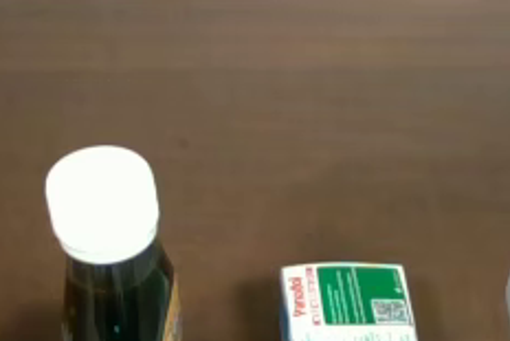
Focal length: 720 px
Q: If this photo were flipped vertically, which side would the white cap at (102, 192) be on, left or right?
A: left
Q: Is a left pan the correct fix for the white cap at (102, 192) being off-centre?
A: yes
